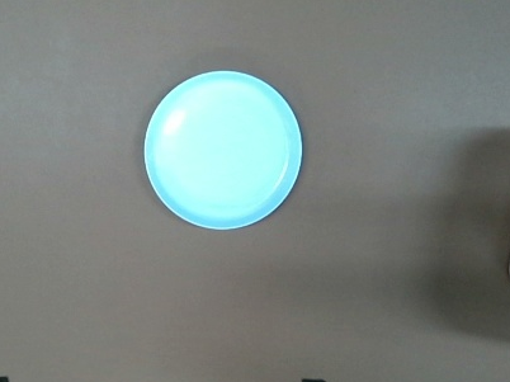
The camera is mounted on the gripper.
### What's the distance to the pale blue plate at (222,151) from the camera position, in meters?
~0.593 m

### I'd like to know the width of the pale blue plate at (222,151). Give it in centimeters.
~18.7 cm

